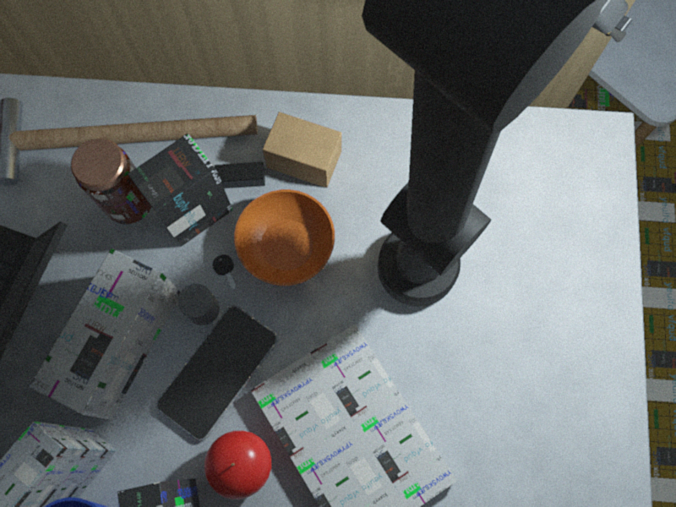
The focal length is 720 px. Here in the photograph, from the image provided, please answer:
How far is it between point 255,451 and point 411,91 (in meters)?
0.741

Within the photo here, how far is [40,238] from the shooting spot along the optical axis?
806 millimetres

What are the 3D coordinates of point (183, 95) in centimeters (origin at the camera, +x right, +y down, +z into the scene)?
(-20.3, -20.9, 94.6)

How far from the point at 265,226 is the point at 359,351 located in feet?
0.640

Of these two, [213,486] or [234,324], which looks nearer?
[213,486]

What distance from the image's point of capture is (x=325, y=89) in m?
1.281

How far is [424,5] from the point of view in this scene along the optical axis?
0.307m

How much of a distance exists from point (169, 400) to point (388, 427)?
0.253 metres

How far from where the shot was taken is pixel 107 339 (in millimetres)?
755

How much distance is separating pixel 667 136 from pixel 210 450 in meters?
1.616

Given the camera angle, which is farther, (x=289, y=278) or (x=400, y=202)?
(x=289, y=278)

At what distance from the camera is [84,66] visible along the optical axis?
4.152 feet

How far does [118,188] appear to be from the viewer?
795 millimetres

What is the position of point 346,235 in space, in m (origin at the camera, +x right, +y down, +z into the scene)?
(0.010, -0.023, 0.890)

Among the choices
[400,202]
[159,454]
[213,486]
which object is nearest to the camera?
[400,202]

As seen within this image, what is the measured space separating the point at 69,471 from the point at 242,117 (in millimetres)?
458

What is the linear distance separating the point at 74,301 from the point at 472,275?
1.587ft

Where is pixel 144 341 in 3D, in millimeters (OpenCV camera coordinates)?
(-220, 101, 819)

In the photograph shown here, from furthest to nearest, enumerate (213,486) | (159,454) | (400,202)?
(159,454) > (213,486) > (400,202)

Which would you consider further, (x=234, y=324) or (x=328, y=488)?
(x=234, y=324)

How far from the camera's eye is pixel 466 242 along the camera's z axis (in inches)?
26.14

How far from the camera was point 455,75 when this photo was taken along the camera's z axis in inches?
12.41

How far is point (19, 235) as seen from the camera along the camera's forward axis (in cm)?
88.0
